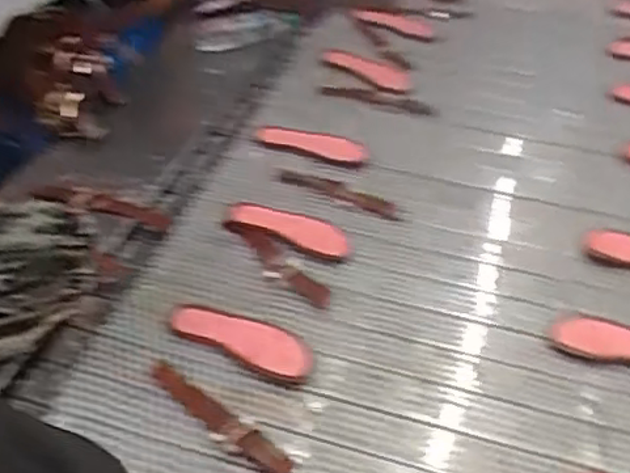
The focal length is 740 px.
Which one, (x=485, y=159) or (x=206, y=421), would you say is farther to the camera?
(x=485, y=159)

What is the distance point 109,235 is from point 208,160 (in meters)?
0.240

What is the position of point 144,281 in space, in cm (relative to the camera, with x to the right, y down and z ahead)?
(-26.3, 6.9, 115.4)

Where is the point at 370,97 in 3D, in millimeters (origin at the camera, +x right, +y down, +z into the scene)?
(110, -276, 1478)

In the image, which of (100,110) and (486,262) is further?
(100,110)

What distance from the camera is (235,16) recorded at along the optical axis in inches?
61.19

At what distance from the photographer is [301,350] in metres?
1.052

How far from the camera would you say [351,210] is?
1255 millimetres

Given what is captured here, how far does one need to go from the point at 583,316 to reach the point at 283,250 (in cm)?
47.2

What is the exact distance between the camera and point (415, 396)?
3.321ft

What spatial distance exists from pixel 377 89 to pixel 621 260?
59.5cm

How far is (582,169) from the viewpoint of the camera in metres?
1.348

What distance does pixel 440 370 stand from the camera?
40.94 inches

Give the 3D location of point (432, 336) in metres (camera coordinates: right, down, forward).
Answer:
(0.174, 0.147, 1.082)

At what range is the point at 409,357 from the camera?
3.466ft

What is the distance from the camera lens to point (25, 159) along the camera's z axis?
4.556ft

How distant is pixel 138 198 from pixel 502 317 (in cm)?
63.3

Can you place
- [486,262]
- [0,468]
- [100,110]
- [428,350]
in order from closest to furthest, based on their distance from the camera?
[0,468]
[428,350]
[486,262]
[100,110]

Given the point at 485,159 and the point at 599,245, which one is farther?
the point at 485,159

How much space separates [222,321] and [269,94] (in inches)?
23.80

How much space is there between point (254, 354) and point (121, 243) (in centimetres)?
30.7

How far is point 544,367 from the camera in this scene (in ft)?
3.402

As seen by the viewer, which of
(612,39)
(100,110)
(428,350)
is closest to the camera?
(428,350)
